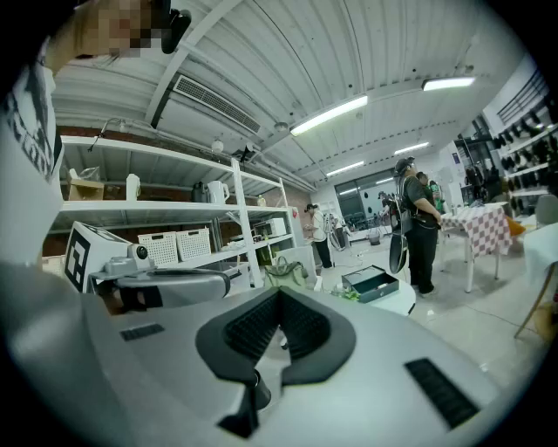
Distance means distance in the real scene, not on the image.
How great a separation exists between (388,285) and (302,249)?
0.942m

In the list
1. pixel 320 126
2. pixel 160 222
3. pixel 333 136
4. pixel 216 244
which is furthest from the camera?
pixel 333 136

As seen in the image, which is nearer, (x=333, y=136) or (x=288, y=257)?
(x=288, y=257)

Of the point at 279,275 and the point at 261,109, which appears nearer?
the point at 279,275

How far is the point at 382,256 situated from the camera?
2.550 meters

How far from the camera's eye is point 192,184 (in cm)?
138.0

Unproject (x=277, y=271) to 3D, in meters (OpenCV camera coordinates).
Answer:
(-0.015, 0.552, 1.371)

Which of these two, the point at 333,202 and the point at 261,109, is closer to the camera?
the point at 261,109

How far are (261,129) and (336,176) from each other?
11.845 ft

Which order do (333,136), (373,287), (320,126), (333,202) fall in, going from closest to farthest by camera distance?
(373,287) < (320,126) < (333,136) < (333,202)

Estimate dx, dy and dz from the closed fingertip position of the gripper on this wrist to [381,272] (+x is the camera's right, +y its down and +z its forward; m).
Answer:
(0.612, 0.254, 0.528)

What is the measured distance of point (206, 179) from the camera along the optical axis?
4.447 ft

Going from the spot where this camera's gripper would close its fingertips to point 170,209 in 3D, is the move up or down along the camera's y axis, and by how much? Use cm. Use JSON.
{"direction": "up", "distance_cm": 12.6}

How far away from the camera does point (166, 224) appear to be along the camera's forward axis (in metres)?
1.116

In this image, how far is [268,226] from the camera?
185.0 cm

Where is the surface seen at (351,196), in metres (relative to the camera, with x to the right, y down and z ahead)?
(2.675, -0.886, 4.450)

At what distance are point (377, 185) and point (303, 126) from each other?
4.086 m

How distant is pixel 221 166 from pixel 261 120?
4.203 feet

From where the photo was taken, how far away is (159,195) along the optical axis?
1108 mm

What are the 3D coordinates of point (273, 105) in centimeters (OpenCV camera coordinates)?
(-8.3, -168.3, 155.3)

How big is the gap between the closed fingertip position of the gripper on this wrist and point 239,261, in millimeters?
1038

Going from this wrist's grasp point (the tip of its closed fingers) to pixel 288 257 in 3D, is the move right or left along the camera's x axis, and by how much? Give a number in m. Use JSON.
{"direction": "right", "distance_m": 0.109}

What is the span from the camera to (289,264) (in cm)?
139.8

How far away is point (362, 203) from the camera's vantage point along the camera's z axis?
430.0 centimetres

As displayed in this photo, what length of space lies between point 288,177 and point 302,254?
2.550 m

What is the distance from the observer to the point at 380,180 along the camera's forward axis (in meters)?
4.029

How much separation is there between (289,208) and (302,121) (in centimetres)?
137.5
